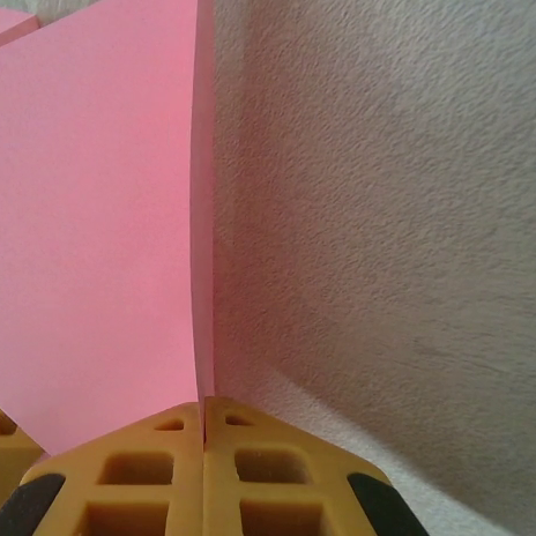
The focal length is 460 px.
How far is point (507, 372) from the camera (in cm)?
6.5
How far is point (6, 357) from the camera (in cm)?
14.8
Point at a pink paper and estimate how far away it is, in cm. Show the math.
Pixel: (25, 194)
Opposite edges: (25, 37), (25, 429)
Apparent size = 429 - 37 = 392 px
True size ≈ 11.6 cm
Distance = focal length · true size / apparent size = 460 · 11.6 / 392 = 13.6 cm
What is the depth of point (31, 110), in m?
0.120
